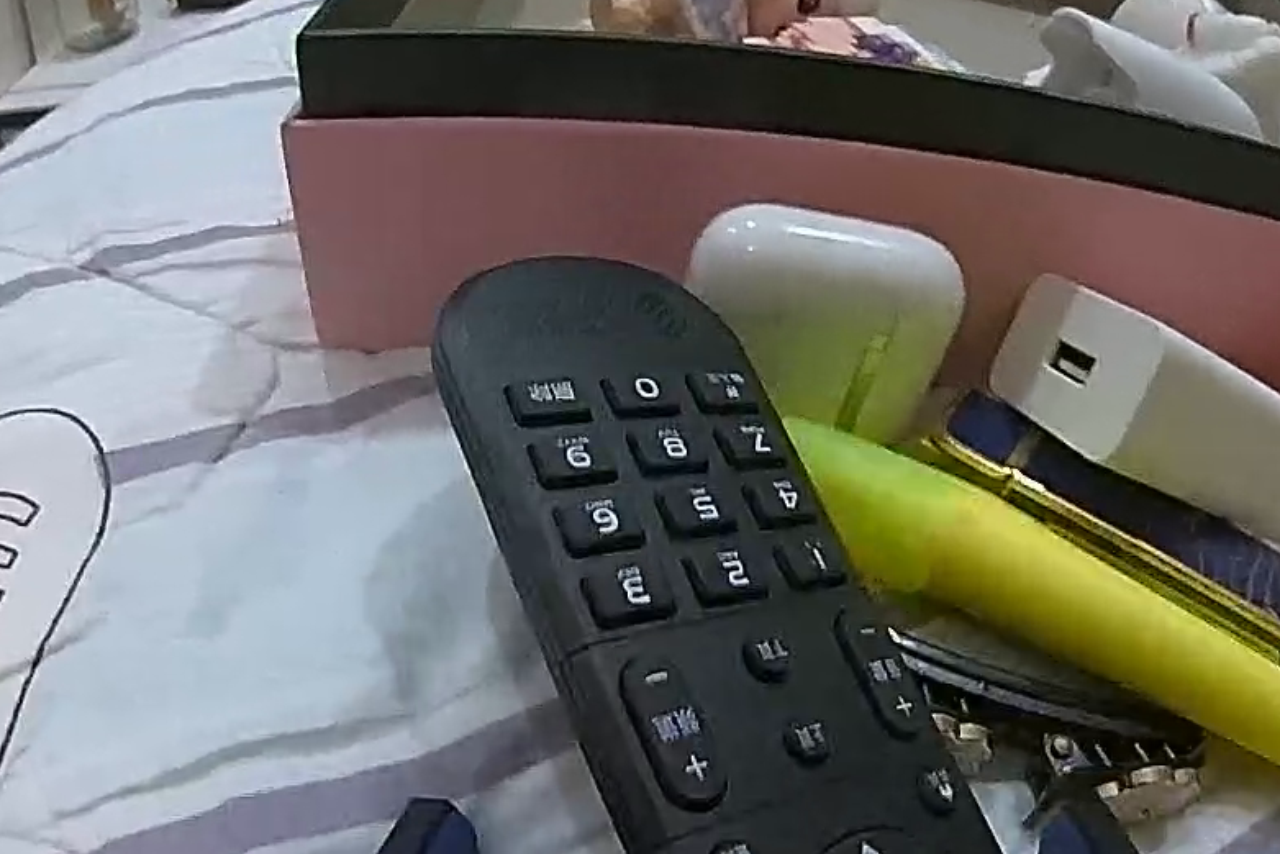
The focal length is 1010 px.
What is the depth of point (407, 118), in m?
0.137
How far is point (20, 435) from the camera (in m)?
0.139
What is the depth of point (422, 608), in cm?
13.3
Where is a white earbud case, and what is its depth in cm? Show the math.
Position in the image: (828, 305)
Edges: (687, 274), (946, 352)
Span in the image = sqrt((946 - 687)^2 + (352 - 274)^2) = 270 px
Real span ≈ 4.1 cm
Depth = focal length * real span / span in the image = 1010 * 4.1 / 270 = 15.3 cm
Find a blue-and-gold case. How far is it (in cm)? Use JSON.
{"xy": [1184, 545], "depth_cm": 14.6}
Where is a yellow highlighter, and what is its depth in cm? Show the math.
Position in the image: (1100, 608)
Edges: (1055, 659), (1102, 560)
Span in the image = sqrt((1102 - 1055)^2 + (659 - 560)^2) = 110 px
Real span ≈ 1.5 cm
Depth = focal length * real span / span in the image = 1010 * 1.5 / 110 = 13.8 cm
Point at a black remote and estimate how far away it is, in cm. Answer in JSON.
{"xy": [772, 790], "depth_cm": 10.2}
